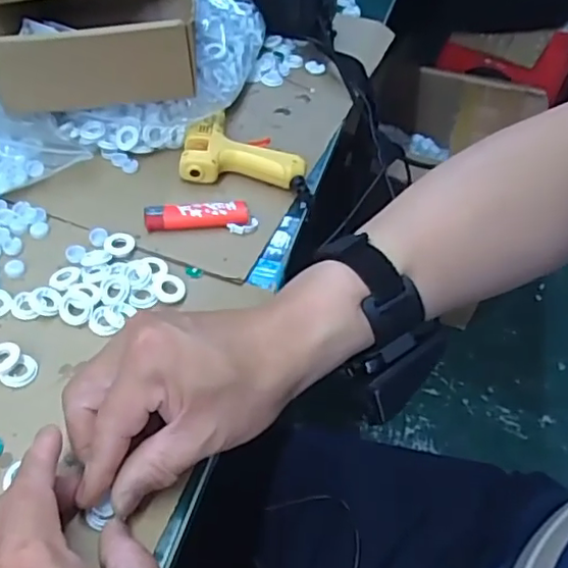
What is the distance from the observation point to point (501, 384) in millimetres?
1338

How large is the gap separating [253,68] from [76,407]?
0.454m

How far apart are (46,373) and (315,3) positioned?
1.601 ft

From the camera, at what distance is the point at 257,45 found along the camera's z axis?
65.8 centimetres

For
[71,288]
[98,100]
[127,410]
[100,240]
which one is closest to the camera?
[127,410]

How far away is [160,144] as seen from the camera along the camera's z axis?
1.732 feet

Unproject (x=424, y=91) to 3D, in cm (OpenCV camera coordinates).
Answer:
(31.7, -45.3, 148.1)

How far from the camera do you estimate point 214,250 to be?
0.461m

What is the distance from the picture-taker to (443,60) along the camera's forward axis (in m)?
1.539

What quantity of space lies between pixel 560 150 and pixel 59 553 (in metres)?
0.348

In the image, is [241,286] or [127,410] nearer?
[127,410]

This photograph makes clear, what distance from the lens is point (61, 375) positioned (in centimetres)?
37.2

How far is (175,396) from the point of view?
0.982 feet

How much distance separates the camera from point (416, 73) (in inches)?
56.63

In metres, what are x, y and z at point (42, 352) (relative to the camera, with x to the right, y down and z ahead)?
(-0.158, 0.044, 0.379)

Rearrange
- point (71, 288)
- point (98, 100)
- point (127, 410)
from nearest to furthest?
point (127, 410) < point (71, 288) < point (98, 100)

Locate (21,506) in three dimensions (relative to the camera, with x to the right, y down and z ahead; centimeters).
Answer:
(-11.4, 9.6, 25.2)

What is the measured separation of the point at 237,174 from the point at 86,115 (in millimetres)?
143

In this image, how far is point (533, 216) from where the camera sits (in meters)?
0.382

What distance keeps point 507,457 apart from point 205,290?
974mm

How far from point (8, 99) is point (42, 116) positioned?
0.103 ft
